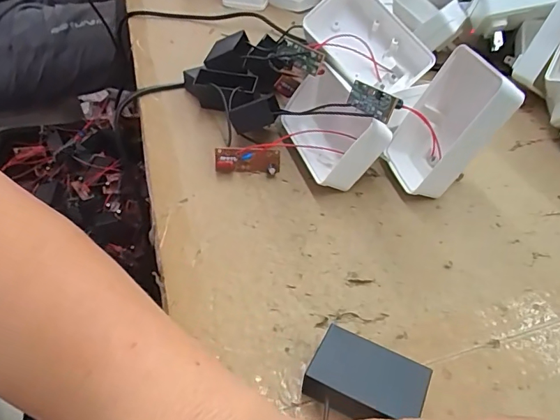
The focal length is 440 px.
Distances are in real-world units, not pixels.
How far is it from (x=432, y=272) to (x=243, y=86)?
0.20 meters

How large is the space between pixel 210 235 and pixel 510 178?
0.22 meters

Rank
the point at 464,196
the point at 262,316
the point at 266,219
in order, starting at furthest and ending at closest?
the point at 464,196 → the point at 266,219 → the point at 262,316

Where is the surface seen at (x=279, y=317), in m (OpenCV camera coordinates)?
(0.000, 0.054, 0.222)

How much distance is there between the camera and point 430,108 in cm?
29.8

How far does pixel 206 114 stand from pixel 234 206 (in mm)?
117

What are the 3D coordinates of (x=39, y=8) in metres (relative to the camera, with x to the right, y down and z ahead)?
(-0.480, -0.404, 0.907)

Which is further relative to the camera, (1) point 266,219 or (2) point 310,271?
(1) point 266,219

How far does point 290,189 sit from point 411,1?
0.38 m

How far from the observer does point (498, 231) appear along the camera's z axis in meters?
0.27

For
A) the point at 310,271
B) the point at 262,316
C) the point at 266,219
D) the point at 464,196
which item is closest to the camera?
the point at 262,316

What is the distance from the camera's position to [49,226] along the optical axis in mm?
216

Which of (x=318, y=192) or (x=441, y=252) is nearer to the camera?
(x=441, y=252)

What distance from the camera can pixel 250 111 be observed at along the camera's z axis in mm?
311

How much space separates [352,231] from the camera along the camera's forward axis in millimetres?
270

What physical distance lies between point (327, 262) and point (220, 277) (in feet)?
0.20

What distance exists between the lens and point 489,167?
0.32 meters

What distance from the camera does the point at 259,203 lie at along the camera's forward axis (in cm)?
28.7

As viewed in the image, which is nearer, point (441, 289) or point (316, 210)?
point (441, 289)

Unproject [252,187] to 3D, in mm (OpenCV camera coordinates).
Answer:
(-18, -15, 299)

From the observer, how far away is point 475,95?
27.0 cm

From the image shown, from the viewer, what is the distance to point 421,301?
230 millimetres

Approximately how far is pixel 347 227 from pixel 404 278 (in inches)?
1.90
